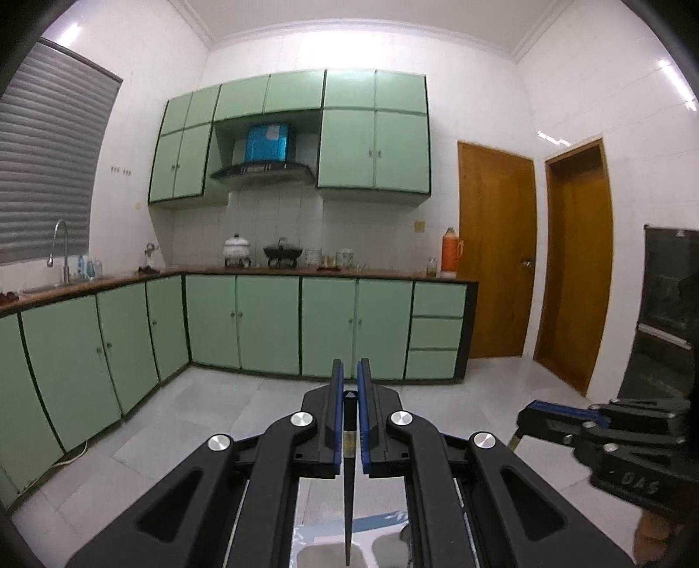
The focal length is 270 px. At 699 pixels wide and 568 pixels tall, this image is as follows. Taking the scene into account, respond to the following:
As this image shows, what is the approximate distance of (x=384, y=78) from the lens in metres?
1.530

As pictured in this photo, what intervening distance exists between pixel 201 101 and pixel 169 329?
192.0 cm

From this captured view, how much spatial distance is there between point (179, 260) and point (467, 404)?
9.159 ft

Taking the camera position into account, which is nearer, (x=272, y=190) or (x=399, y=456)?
(x=399, y=456)

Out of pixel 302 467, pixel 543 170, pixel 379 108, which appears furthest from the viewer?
pixel 543 170

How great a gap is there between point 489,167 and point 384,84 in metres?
1.222

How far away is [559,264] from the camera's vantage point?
79.24 inches

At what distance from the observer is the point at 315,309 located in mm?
1754

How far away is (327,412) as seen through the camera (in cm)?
8.6

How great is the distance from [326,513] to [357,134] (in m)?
2.144

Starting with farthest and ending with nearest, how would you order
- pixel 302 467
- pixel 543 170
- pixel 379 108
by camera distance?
pixel 543 170, pixel 379 108, pixel 302 467

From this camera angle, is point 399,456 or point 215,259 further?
point 215,259

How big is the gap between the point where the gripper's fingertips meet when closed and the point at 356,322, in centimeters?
163.5

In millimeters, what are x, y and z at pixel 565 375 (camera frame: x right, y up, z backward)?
(1950, -701, -1754)

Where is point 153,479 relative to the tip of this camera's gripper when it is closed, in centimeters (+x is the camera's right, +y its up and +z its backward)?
(-85.4, -75.5, -58.6)

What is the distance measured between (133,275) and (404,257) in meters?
2.074

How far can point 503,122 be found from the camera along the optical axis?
1.946 metres

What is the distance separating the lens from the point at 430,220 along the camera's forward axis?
84.98 inches

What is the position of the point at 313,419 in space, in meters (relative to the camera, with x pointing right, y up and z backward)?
(-0.012, -0.039, -0.080)

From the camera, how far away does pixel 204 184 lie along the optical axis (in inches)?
68.35

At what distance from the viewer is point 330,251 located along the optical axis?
222.4 cm

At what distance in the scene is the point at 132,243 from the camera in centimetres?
164.0

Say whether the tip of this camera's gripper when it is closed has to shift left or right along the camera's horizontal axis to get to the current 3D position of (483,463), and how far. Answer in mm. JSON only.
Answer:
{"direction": "right", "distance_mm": 35}

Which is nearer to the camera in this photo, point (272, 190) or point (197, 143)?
point (197, 143)

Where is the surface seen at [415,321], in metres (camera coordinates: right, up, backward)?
(0.436, -0.163, -1.743)

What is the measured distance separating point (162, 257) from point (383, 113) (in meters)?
2.289

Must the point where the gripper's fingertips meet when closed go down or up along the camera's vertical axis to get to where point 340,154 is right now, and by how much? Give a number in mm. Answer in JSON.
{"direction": "up", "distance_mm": 1017}
